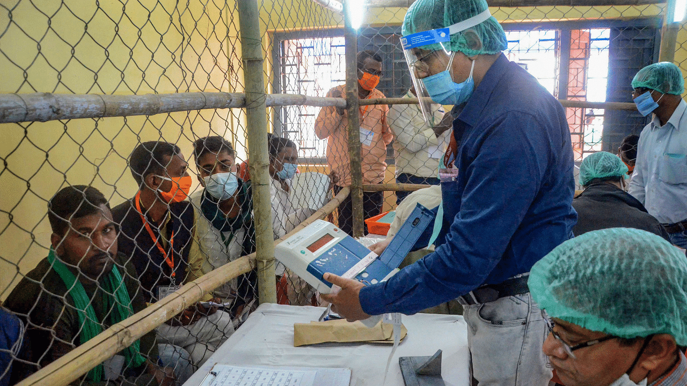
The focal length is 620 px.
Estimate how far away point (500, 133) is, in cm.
148.6
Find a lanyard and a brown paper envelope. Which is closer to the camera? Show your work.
Lanyard: pixel (155, 239), depth ≈ 236.1 cm
Brown paper envelope: pixel (343, 333), depth ≈ 195.9 cm
Compare the depths: 195.9 < 236.1
Answer: brown paper envelope
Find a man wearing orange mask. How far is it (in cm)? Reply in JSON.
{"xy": [167, 246], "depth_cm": 242.8}
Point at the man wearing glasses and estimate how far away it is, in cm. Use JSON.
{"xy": [368, 138], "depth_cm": 347.3}
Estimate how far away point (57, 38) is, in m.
3.25
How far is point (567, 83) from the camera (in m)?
5.19
